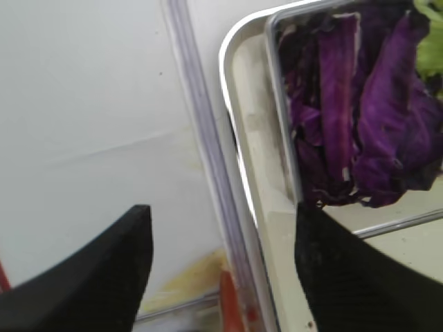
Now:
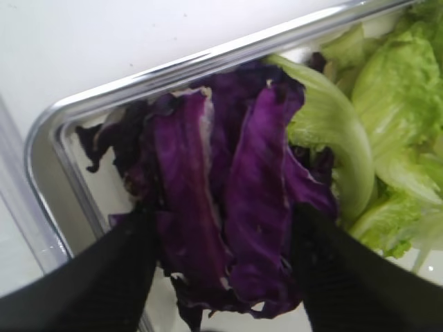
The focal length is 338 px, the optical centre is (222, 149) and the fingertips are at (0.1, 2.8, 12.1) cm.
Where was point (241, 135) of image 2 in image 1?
[382, 51]
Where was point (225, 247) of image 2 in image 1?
[353, 141]
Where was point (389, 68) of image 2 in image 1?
out of view
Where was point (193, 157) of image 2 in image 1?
[347, 62]
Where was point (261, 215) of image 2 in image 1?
[387, 116]
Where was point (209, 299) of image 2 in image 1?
[328, 188]
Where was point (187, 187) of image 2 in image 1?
[336, 88]
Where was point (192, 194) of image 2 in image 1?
[338, 94]
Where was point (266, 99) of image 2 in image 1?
[403, 26]
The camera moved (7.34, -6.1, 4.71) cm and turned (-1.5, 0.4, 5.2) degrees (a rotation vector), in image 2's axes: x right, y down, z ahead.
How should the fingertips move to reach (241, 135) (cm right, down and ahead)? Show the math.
Match in image 1: (382, 51)
Lens distortion: small
Without the rotation = (382, 51) rotated by (1.5, -0.4, -5.2) degrees = (370, 28)
Shift in x = 370 - 241 = 129 px
Pixels from centre = 370 - 222 = 148 px
Depth = (focal length * move right - pixels from centre * move ahead) / shift = (338 * 7.34 - 148 * 4.71) / 129 = (2480.92 - 697.08) / 129 = 1783.84 / 129 = 13.8 cm
Right of the camera = (x - centre x) * depth / focal length = (241 - 222) * 13.8 / 338 = 0.8 cm
Down from the camera = (y - centre y) * depth / focal length = (135 - 149) * 13.8 / 338 = -0.6 cm
Offset = (right, down, depth) - fingertips = (0.8, -0.6, 13.8) - (0.1, 2.8, 12.1) = (0.7, -3.4, 1.7) cm
If I closed now, would that point be between the fingertips? no
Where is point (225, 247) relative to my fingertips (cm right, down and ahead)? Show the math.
Match in image 1: (353, 141)
Lens distortion: small
Without the rotation = (353, 141) rotated by (1.5, -0.4, -5.2) degrees = (349, 120)
Shift in y = 120 - 247 = -127 px
Pixels from centre = 120 - 149 = -29 px
Depth = (focal length * move down - pixels from centre * move ahead) / shift = (338 * (-6.1) - (-29) * 4.71) / (-127) = (-2061.8 - (-136.59)) / (-127) = -1925.21 / (-127) = 15.2 cm
Right of the camera = (x - centre x) * depth / focal length = (225 - 222) * 15.2 / 338 = 0.1 cm
Down from the camera = (y - centre y) * depth / focal length = (247 - 149) * 15.2 / 338 = 4.4 cm
Offset = (right, down, depth) - fingertips = (0.1, 4.4, 15.2) - (0.1, 2.8, 12.1) = (0.0, 1.6, 3.1) cm
If I closed now, would that point be between the fingertips? no
